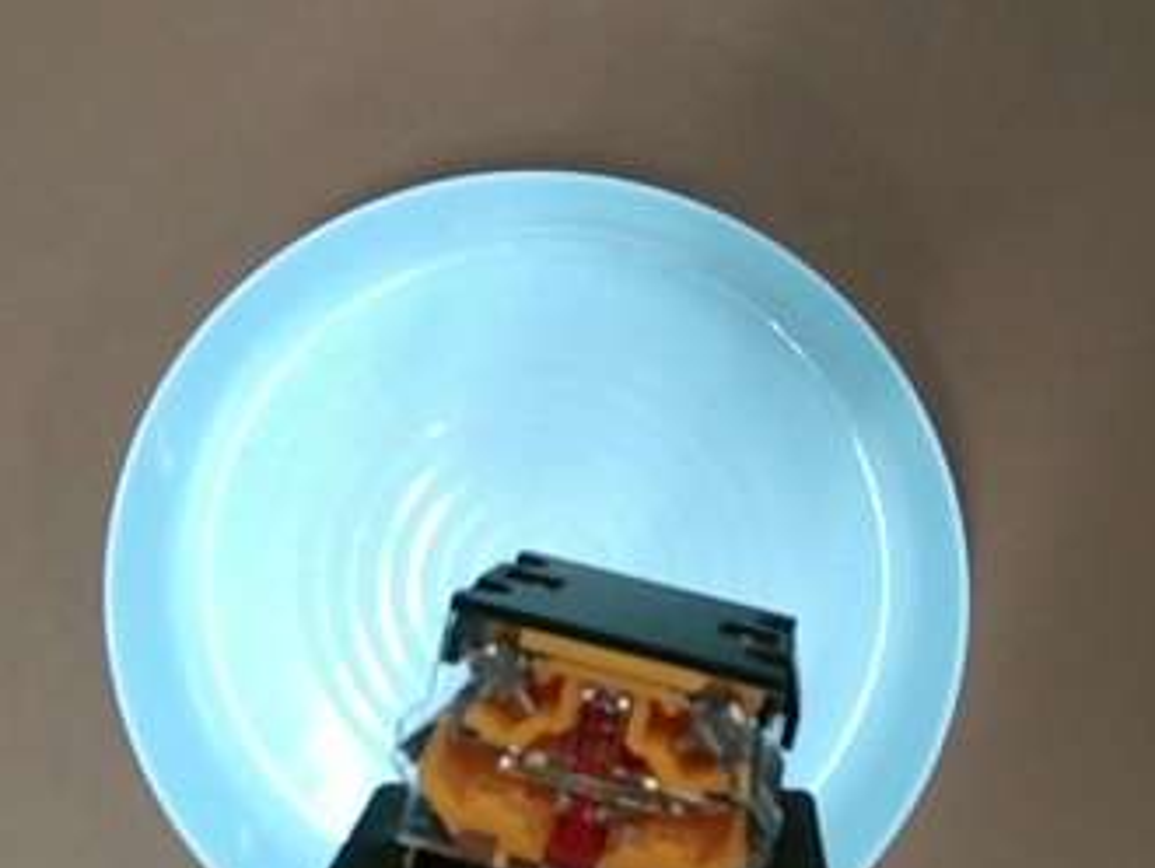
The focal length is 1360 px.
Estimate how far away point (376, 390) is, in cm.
29.8
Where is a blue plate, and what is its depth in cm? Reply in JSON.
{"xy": [495, 365], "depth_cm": 30.0}
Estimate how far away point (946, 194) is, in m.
0.31
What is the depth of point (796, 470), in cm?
30.4
